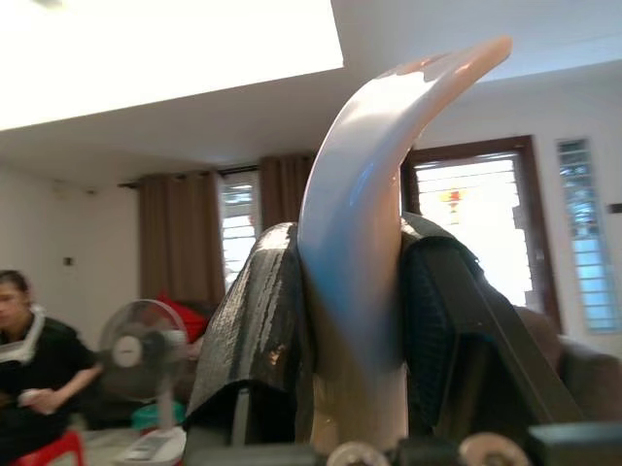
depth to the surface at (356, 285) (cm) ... 7
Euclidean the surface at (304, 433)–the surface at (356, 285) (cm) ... 3
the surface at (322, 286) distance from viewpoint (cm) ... 7
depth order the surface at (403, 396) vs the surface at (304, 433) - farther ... surface at (403, 396)
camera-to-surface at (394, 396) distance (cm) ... 8
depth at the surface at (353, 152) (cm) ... 7
